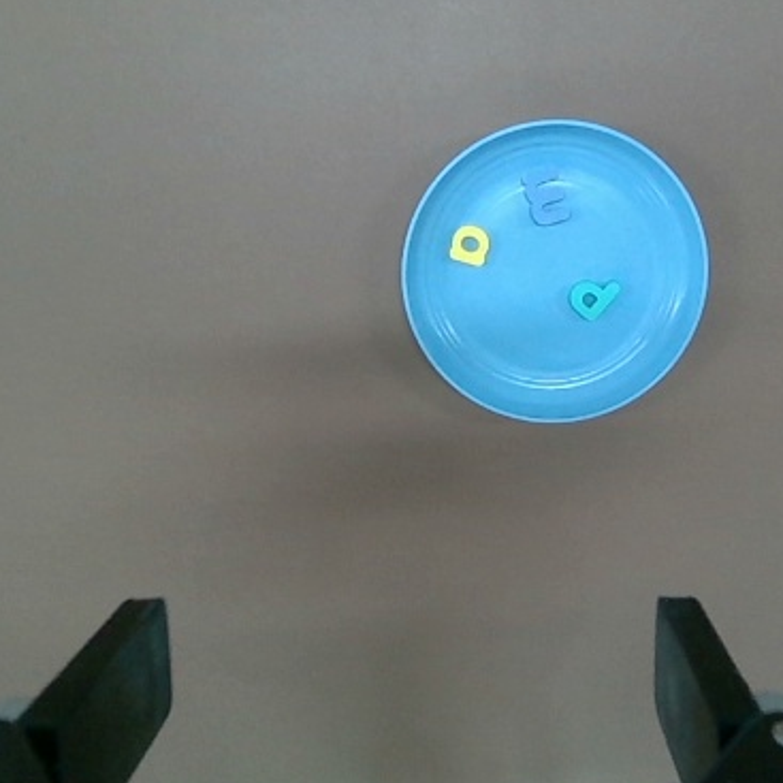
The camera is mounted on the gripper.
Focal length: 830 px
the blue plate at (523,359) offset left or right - 4.8 centimetres right
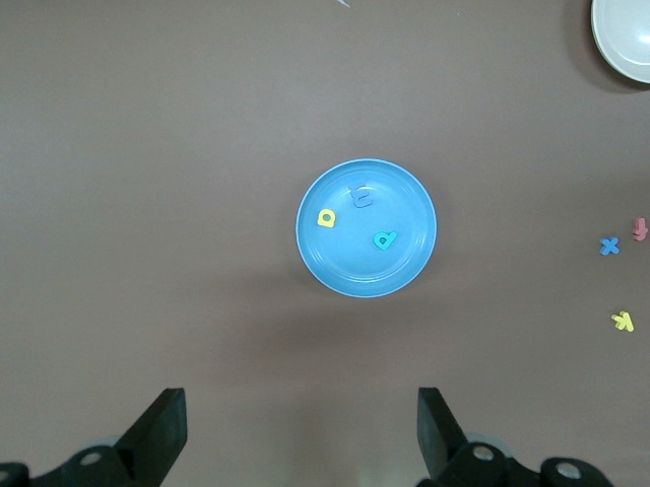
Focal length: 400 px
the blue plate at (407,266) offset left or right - 12.5 centimetres right
